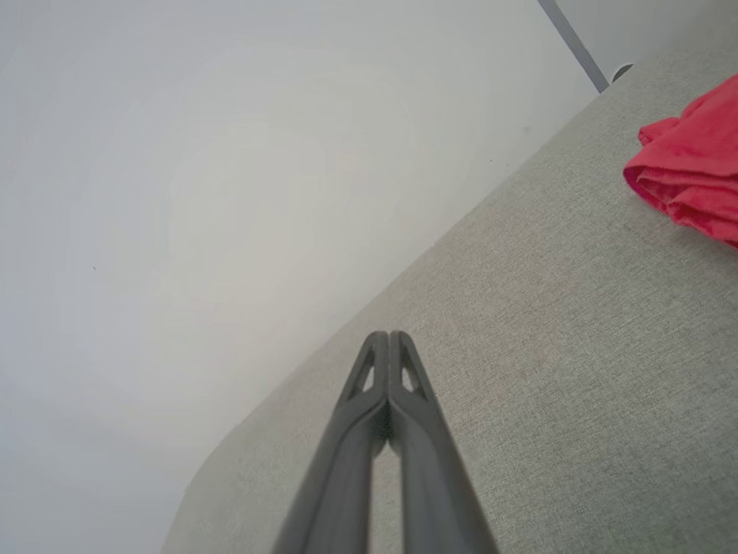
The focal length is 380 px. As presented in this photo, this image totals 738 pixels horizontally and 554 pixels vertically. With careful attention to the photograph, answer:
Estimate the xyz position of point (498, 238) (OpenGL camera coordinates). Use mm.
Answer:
(111, 33, -321)

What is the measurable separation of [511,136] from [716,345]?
1.612 ft

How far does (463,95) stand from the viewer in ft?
1.793

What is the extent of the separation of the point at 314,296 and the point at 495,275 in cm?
44.3

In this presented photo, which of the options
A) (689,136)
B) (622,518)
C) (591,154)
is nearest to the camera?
(622,518)

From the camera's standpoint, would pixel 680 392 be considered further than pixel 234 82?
No

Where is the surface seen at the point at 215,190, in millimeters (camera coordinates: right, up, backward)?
(-236, 134, -604)

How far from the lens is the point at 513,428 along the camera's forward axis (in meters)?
0.193

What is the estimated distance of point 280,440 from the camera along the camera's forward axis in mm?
405

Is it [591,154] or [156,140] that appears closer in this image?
[591,154]

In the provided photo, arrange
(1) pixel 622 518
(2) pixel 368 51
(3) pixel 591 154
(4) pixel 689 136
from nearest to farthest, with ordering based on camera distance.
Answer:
1. (1) pixel 622 518
2. (4) pixel 689 136
3. (3) pixel 591 154
4. (2) pixel 368 51

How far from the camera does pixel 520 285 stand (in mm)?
259

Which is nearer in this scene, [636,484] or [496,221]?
[636,484]

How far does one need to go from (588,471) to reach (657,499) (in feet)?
0.090

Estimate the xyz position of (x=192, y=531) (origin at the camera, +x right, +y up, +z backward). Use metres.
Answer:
(-0.225, -0.323, -0.460)

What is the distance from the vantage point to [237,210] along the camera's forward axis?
2.037 ft

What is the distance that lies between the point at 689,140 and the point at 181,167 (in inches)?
23.52

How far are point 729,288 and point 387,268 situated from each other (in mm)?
525

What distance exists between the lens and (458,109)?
55.5 centimetres

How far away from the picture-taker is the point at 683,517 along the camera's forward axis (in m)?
0.122

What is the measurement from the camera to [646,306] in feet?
0.588

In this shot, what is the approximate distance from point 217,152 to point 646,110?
20.98 inches

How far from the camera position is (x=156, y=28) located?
19.72 inches
